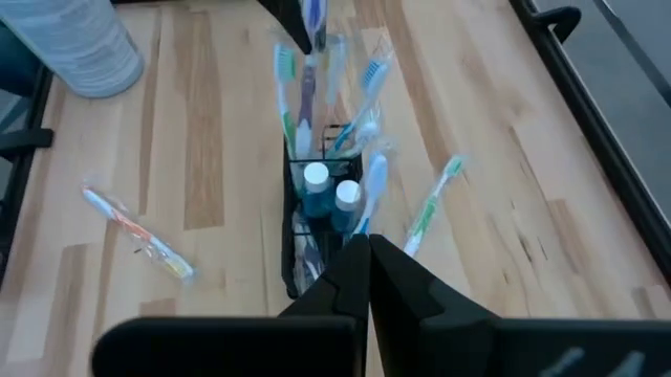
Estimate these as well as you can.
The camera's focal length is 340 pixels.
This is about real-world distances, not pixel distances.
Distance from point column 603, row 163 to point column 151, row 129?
59.8 cm.
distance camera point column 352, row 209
31.0 cm.
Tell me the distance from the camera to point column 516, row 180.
43.5 cm.
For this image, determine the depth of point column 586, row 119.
46.6 cm.
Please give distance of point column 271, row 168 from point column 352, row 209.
16.1 cm.
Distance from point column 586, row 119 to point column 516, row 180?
14.6 cm.
